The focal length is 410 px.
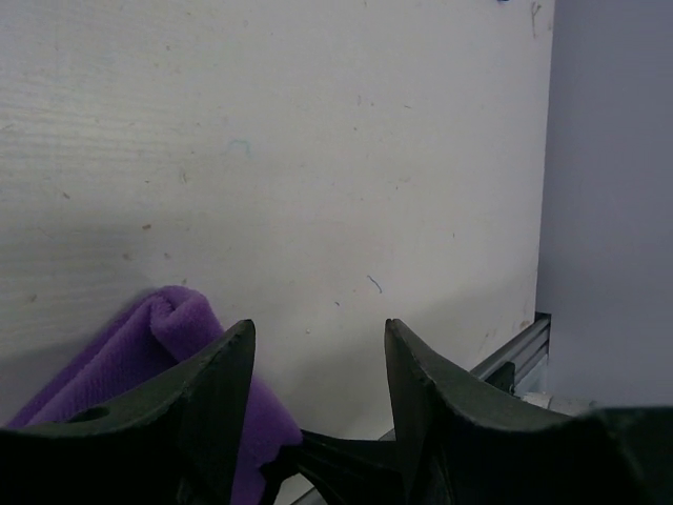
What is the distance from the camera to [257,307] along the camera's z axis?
232 mm

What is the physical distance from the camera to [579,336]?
0.676 m

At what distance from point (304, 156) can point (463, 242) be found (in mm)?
238

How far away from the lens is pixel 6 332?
146 mm

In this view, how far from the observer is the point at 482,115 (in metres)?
0.435

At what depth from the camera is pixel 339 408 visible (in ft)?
0.976

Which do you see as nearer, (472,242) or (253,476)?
(253,476)

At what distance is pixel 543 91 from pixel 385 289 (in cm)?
44.9

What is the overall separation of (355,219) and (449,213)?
0.144m

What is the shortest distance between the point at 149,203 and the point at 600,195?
65.8 centimetres

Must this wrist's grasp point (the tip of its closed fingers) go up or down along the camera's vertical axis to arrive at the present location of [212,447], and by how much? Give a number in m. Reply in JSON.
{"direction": "down", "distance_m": 0.019}

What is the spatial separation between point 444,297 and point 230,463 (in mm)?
326

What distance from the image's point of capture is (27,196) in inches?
5.79

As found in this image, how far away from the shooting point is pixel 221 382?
0.100m

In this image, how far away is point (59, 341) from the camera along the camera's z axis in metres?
0.159

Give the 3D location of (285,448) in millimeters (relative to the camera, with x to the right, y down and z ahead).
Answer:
(-32, 106, 225)

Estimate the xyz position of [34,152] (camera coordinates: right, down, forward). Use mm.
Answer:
(-112, -38, 147)

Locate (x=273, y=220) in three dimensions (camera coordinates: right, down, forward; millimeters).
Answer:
(-40, -20, 235)

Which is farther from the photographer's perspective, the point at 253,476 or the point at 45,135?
the point at 253,476

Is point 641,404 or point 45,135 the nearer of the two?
point 45,135

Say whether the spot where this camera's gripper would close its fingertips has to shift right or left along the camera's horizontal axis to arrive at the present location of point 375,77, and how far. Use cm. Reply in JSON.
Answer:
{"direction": "right", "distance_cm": 3.2}

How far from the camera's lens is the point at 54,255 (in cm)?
15.5

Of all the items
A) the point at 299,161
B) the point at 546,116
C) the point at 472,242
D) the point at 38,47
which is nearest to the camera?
the point at 38,47

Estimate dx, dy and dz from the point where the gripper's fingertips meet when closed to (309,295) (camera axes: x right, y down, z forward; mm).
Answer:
(-13, 1, 115)

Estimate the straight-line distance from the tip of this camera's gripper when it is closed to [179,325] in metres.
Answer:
0.064

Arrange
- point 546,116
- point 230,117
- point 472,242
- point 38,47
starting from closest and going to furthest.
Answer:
1. point 38,47
2. point 230,117
3. point 472,242
4. point 546,116

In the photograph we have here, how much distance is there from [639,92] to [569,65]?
10.6cm
